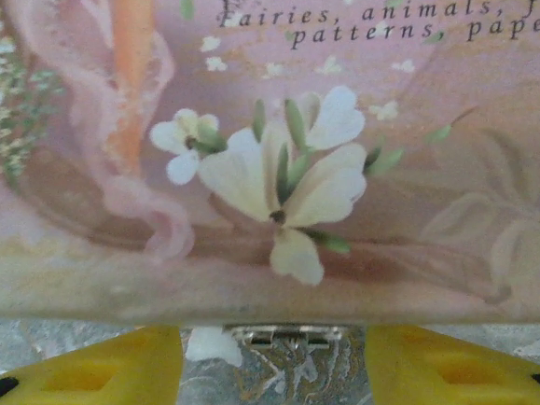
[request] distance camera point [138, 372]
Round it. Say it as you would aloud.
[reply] Seven centimetres
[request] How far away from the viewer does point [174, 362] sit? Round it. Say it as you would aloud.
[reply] Nine centimetres
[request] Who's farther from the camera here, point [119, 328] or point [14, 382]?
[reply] Point [119, 328]
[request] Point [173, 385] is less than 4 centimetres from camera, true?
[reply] No
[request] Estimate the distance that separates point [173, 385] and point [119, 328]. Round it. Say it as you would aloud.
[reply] Six centimetres
